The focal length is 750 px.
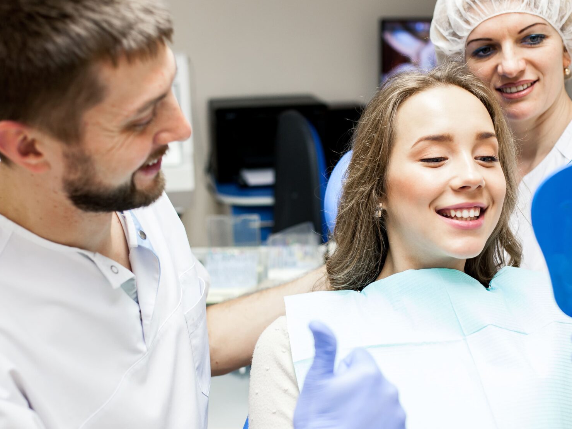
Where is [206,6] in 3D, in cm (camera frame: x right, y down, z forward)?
(-38, -100, 364)

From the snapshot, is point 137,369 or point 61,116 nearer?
point 61,116

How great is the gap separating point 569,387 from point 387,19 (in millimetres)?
2822

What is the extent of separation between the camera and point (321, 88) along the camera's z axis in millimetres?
3843

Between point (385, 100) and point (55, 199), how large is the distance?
1.99 feet

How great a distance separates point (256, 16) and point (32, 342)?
2966mm

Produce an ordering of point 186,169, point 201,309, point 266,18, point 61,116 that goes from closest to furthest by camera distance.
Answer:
point 61,116
point 201,309
point 186,169
point 266,18

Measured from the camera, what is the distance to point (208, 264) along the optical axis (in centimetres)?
218

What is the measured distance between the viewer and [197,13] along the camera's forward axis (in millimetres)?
3646

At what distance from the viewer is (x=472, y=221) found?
3.85 ft

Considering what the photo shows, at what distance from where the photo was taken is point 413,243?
4.15 feet

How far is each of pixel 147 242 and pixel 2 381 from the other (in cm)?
35

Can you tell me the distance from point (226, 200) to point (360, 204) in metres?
2.10

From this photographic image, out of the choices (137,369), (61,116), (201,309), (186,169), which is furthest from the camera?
(186,169)

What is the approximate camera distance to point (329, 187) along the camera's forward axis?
1764mm

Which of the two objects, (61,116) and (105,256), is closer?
(61,116)

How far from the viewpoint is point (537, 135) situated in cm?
161

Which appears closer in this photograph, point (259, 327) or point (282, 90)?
point (259, 327)

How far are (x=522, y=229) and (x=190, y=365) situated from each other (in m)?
0.75

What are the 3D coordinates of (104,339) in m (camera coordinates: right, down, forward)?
(-0.25, 0.17, 1.05)

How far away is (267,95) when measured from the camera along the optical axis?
12.4 feet

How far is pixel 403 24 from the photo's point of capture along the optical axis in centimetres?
365

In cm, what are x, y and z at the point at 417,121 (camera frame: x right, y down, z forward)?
(22, -16, 125)
